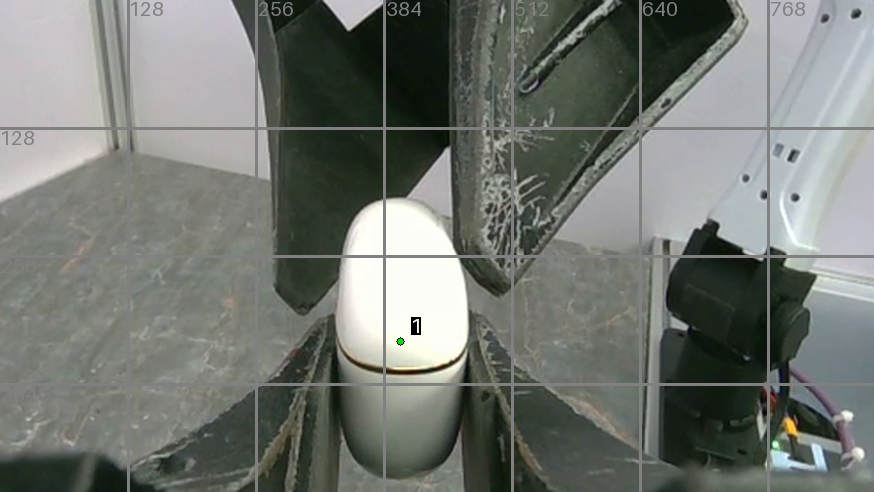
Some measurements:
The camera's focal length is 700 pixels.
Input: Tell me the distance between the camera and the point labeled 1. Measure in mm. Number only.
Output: 111
